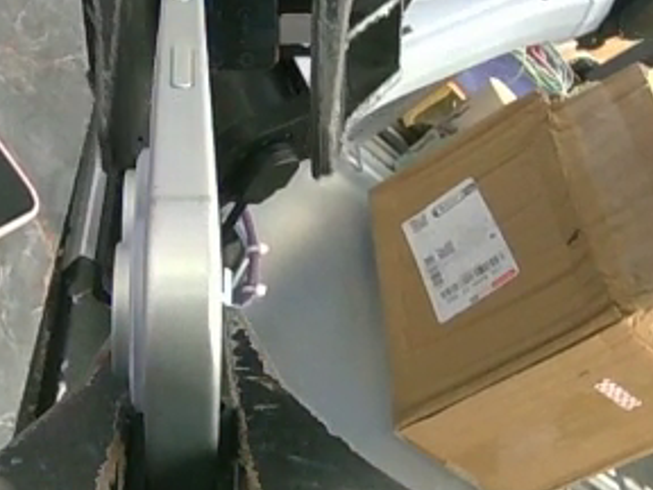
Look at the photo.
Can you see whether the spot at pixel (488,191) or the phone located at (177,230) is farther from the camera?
The farther one is the spot at pixel (488,191).
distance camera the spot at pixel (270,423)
Depth: 9.3 cm.
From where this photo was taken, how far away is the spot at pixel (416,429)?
69.8 cm.
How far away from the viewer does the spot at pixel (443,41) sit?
About 52.8 cm from the camera.
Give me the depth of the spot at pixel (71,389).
The spot at pixel (71,389) sits about 46.7 cm away.
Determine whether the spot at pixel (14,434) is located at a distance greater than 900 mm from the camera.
No
